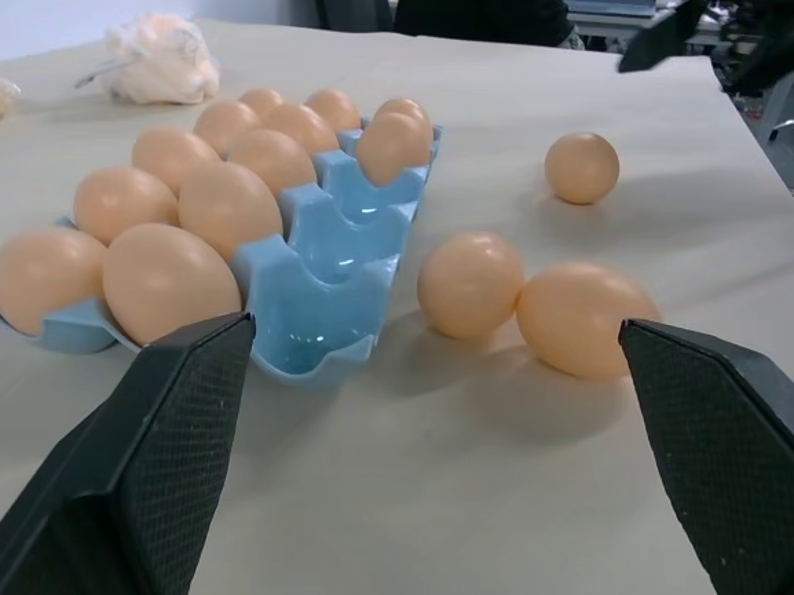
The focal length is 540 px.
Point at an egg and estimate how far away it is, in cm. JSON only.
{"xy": [573, 307], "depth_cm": 18.0}
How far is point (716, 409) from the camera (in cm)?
7.3
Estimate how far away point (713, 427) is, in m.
0.073
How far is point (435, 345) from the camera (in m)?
0.203
